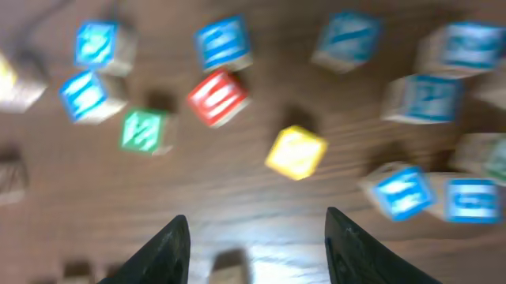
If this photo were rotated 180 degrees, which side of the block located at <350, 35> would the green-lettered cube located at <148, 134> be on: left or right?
right

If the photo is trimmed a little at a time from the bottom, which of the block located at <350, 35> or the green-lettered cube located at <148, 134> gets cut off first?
the green-lettered cube

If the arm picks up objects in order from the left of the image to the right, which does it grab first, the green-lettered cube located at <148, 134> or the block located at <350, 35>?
the green-lettered cube

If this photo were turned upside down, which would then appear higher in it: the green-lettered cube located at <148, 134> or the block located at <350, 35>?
the green-lettered cube

